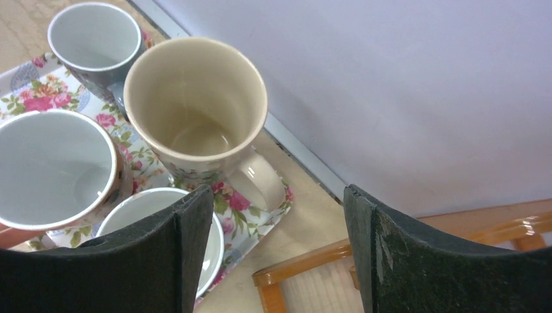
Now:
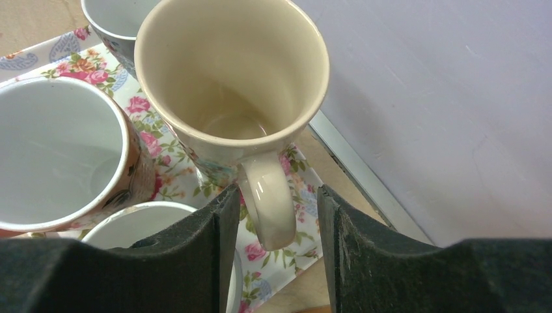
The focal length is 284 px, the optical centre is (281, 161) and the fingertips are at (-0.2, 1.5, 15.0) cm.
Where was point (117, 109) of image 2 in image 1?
[104, 131]
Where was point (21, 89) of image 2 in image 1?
[18, 121]
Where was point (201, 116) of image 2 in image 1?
[169, 132]
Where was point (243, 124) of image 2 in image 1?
[206, 135]
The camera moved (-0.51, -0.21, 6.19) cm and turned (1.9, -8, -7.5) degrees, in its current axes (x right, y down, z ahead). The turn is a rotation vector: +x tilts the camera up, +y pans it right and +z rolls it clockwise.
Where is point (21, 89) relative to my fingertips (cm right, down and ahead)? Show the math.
In image 1: (18, 121)
Lens distortion: small
With the camera's turn undone = (18, 121) rotated by (-1.9, 8, 7.5) degrees = (90, 106)
Parallax in x = 90 - 21 = 69 px
Pixels from centre = 90 - 281 = -191 px
Depth = (focal length * move right - pixels from centre * move ahead) / parallax = (284 * (-0.51) - (-191) * 6.19) / 69 = (-144.84 - (-1182.29)) / 69 = 1037.45 / 69 = 15.0 cm
Right of the camera ≈ -14.0 cm
Down from the camera ≈ -3.9 cm
Offset = (right, down, depth) - fingertips = (-14.0, -3.9, 15.0) - (-0.2, 1.5, 15.0) = (-13.8, -5.4, 0.0) cm
Between the fingers? no
